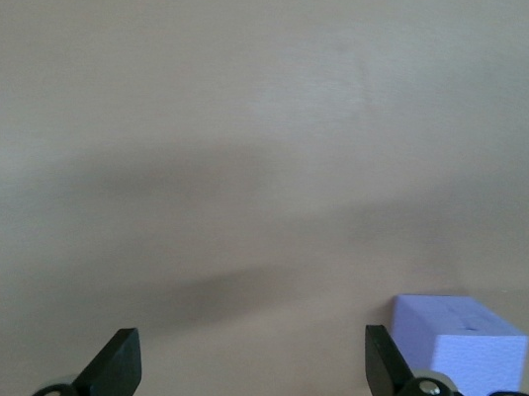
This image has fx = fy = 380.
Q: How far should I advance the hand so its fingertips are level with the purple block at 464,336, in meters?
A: 0.060 m
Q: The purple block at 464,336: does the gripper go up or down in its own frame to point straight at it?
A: down
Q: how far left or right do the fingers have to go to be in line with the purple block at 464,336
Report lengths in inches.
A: 4.9 in right
